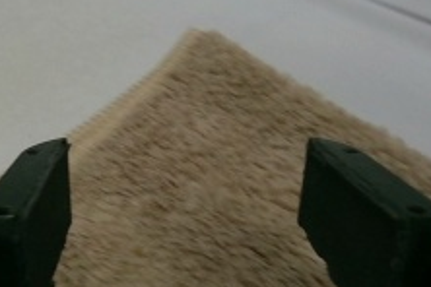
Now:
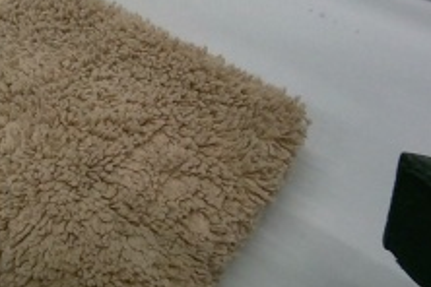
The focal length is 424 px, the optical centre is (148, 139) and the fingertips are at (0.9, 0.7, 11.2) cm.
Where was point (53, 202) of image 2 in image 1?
[244, 268]
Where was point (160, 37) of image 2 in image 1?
[337, 113]
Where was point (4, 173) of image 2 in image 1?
[194, 233]
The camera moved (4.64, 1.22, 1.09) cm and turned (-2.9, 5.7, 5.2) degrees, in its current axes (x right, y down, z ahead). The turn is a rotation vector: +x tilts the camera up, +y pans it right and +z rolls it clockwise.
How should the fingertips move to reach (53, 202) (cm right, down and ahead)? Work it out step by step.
In image 1: (244, 268)
Lens distortion: small
Corrected for the turn = (244, 268) rotated by (2.9, -5.7, -5.2) degrees = (209, 236)
Parallax in x = 209 - 53 = 156 px
Pixels from centre = 209 - 148 = 61 px
Depth = (focal length × move right - pixels from centre × move ahead) / parallax = (424 × 4.64 - 61 × 1.09) / 156 = (1967.36 - 66.49) / 156 = 1900.87 / 156 = 12.2 cm
Right of the camera = (x - centre x) × depth / focal length = (53 - 148) × 12.2 / 424 = -2.7 cm
Down from the camera = (y - centre y) × depth / focal length = (202 - 139) × 12.2 / 424 = 1.8 cm
Offset = (right, down, depth) - fingertips = (-2.7, 1.8, 12.2) - (0.9, 0.7, 11.2) = (-3.6, 1.1, 1.0) cm
Between the fingers? maybe
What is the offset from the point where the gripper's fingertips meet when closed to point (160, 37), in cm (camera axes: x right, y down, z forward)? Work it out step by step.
In image 1: (337, 113)
Lens distortion: small
Corrected for the turn = (337, 113) rotated by (2.9, -5.7, -5.2) degrees = (285, 78)
Parallax in x = 285 - 160 = 125 px
Pixels from centre = 285 - 148 = 137 px
Depth = (focal length × move right - pixels from centre × move ahead) / parallax = (424 × 4.64 - 137 × 1.09) / 125 = (1967.36 - 149.33) / 125 = 1818.03 / 125 = 14.5 cm
Right of the camera = (x - centre x) × depth / focal length = (160 - 148) × 14.5 / 424 = 0.4 cm
Down from the camera = (y - centre y) × depth / focal length = (37 - 139) × 14.5 / 424 = -3.5 cm
Offset = (right, down, depth) - fingertips = (0.4, -3.5, 14.5) - (0.9, 0.7, 11.2) = (-0.5, -4.2, 3.3) cm
Between the fingers? no
